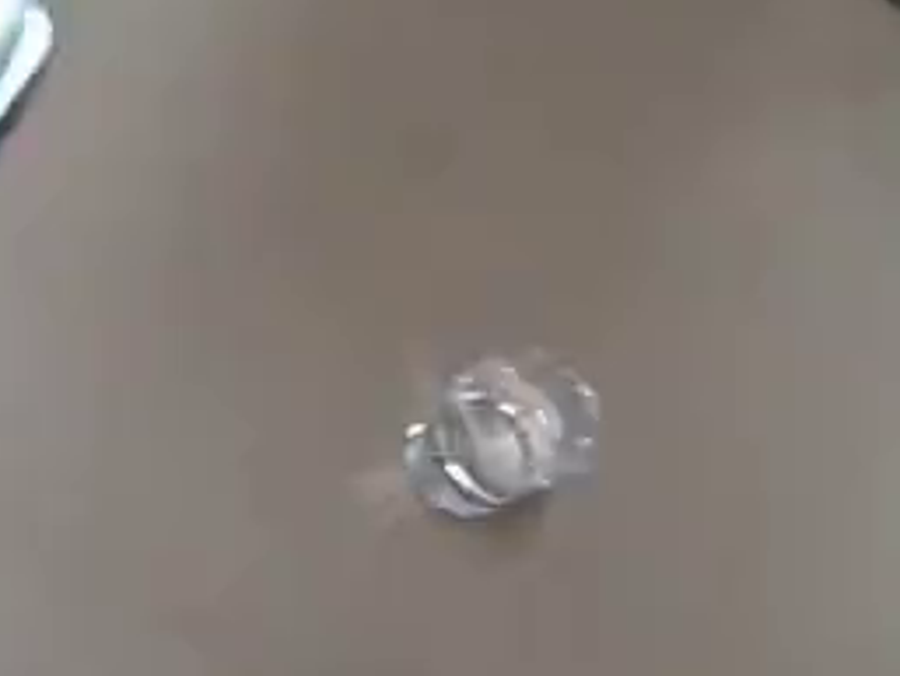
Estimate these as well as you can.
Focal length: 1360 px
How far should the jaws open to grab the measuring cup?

Probably around 5.7 centimeters.

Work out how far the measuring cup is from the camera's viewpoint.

48.9 centimeters.

